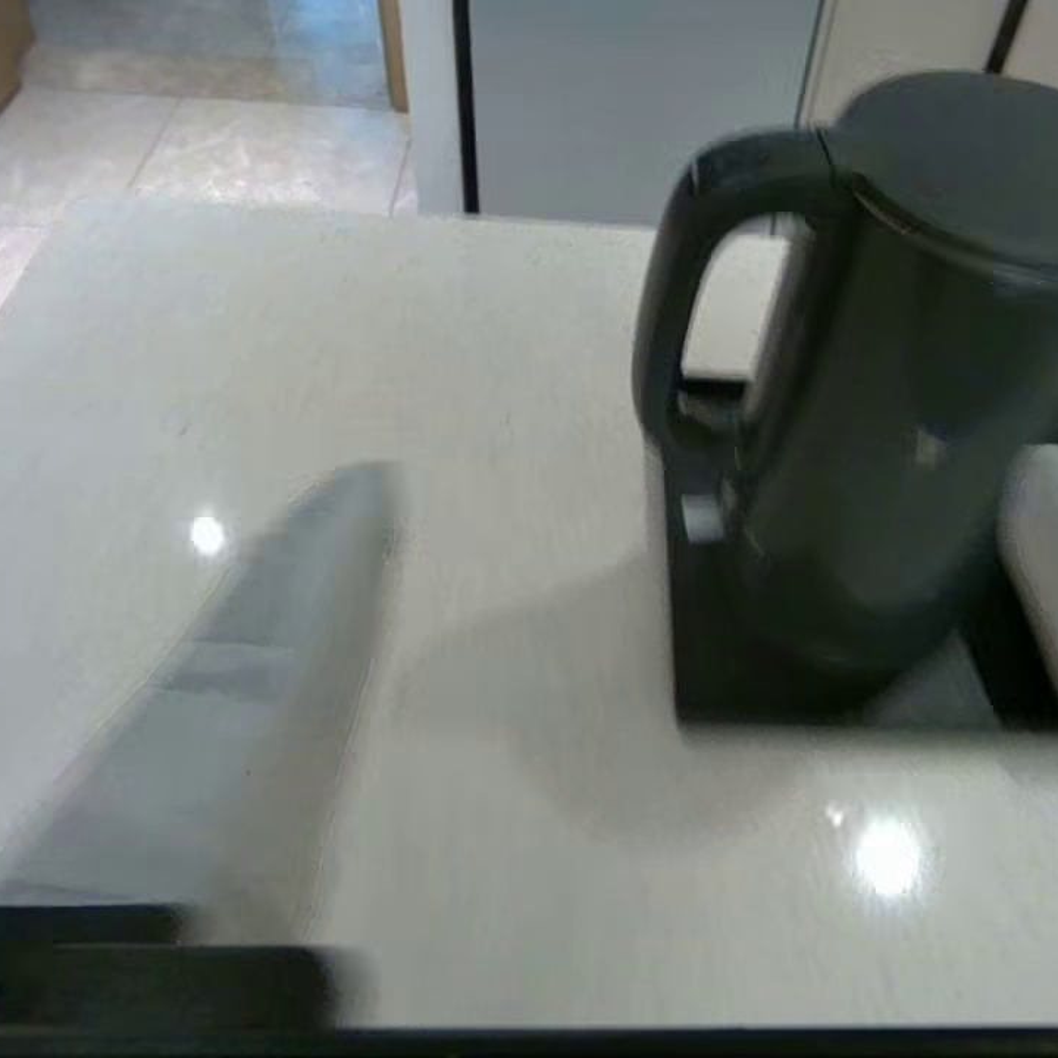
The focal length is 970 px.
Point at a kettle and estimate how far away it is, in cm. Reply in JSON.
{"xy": [941, 384], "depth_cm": 36.7}
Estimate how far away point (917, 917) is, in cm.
42.6
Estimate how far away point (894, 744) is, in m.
0.481
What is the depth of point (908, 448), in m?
0.395
